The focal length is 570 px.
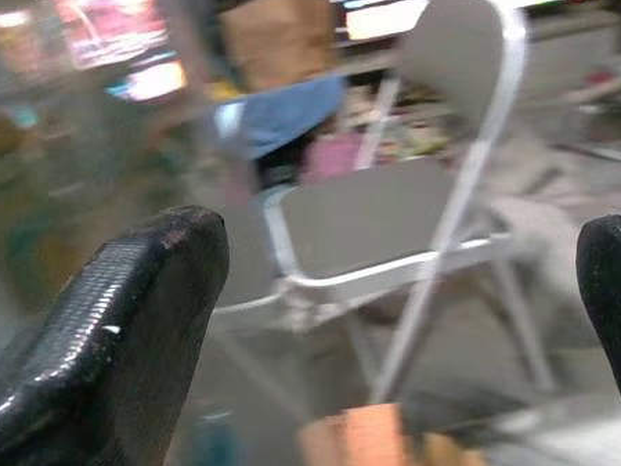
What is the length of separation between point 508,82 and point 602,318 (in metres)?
0.70

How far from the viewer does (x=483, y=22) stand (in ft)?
2.62

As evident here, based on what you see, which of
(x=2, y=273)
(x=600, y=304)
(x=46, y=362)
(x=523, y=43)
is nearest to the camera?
(x=46, y=362)

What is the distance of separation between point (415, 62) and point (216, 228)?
0.96 meters

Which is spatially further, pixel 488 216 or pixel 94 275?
pixel 488 216

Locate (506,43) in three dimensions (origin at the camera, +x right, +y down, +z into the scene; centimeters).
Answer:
(26.7, -25.7, 73.2)

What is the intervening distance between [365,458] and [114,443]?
80.9 centimetres

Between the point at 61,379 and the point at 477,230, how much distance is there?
0.82 m

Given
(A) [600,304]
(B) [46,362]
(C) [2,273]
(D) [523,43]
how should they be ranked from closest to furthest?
(B) [46,362] → (A) [600,304] → (C) [2,273] → (D) [523,43]

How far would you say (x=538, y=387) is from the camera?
3.411ft

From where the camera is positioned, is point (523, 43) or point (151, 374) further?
point (523, 43)

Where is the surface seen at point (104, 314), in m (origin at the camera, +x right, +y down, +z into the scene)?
(-0.024, 0.009, 0.068)

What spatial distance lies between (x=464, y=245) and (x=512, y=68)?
274 mm

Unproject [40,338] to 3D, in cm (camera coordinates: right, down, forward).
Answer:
(-3.0, 1.2, 6.6)

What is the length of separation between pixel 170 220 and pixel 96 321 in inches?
0.97

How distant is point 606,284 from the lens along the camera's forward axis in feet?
0.29

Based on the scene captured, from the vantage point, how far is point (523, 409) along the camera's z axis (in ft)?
3.31

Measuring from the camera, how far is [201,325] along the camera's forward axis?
0.10 metres

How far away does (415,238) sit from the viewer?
0.88m

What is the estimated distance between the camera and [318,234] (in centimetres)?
94.5

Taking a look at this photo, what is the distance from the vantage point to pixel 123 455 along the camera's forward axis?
70 millimetres

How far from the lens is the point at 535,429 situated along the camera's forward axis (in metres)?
0.97
